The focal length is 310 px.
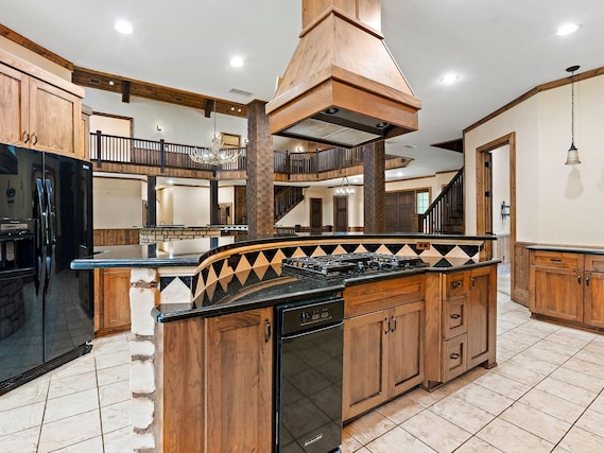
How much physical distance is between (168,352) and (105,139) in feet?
34.0

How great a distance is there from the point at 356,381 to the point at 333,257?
3.04 feet

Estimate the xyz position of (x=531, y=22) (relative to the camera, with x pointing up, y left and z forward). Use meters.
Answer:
(1.80, -2.02, 2.80)

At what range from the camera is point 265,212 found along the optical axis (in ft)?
14.7

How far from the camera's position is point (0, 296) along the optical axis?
6.99 feet

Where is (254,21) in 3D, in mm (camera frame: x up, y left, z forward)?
(1792, 421, 2673)

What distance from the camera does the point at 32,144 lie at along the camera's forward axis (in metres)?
2.41

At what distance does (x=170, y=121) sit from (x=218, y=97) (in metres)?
8.25

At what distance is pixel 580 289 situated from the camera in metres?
3.49

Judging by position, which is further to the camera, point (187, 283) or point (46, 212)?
point (46, 212)

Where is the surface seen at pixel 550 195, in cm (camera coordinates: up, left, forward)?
(40, -320, 409)

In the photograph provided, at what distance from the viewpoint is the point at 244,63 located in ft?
11.2

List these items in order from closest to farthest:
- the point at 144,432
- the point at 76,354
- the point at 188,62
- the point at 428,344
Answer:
the point at 144,432 < the point at 428,344 < the point at 76,354 < the point at 188,62

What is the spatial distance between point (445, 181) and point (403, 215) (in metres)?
2.24

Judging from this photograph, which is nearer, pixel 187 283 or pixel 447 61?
pixel 187 283

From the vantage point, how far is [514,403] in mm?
2136

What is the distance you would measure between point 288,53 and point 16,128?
2497mm

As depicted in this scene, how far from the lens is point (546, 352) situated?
2969mm

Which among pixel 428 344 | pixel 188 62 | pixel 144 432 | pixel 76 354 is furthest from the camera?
pixel 188 62

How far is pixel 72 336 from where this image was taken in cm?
265

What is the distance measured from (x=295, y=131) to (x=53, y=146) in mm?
2166

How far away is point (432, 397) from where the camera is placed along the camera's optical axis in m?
2.20

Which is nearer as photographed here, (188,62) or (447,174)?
(188,62)
